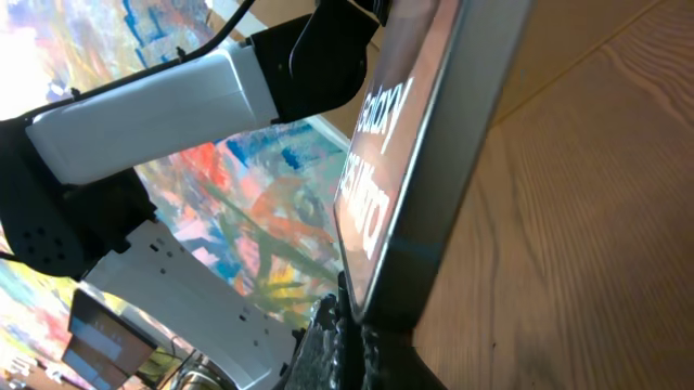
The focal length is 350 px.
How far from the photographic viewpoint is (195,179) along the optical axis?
108.6 cm

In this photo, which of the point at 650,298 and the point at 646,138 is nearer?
the point at 650,298

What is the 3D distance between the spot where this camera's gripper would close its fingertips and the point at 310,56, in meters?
0.158

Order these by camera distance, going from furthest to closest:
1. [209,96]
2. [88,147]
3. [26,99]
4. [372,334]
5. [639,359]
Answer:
1. [26,99]
2. [639,359]
3. [88,147]
4. [209,96]
5. [372,334]

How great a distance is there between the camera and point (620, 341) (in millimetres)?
278

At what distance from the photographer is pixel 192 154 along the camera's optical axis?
1031mm

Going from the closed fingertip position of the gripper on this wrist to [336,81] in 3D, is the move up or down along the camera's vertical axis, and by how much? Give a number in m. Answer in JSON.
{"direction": "up", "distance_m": 0.101}

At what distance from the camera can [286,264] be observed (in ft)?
3.982

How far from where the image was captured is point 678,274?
27.7cm

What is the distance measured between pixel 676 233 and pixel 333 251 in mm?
890

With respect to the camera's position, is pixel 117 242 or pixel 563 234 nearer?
pixel 117 242

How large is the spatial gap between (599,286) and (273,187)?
836mm

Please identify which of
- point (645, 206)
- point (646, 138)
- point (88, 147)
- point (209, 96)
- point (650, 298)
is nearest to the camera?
point (209, 96)

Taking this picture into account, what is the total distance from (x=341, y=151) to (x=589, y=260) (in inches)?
24.75

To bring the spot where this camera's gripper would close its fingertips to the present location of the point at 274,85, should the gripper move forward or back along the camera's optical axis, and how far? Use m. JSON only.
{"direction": "forward", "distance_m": 0.118}

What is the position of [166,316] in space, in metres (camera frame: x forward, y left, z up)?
(0.308, 0.156, -0.109)

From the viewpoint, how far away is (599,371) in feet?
0.909

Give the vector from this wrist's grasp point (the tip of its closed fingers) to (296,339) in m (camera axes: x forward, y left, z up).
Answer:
(0.277, 0.050, -0.120)

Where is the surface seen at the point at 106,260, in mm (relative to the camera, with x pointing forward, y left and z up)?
(282, 192, -54)

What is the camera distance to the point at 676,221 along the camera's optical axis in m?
0.305

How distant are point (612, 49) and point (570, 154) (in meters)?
0.231

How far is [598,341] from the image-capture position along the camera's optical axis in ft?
0.957

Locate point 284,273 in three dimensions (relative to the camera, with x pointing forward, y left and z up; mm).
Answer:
(1243, 209, -283)

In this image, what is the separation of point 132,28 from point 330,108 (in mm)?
860

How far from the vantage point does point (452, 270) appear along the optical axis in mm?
525

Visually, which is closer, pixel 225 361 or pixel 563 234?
pixel 225 361

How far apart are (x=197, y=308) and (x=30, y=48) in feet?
3.447
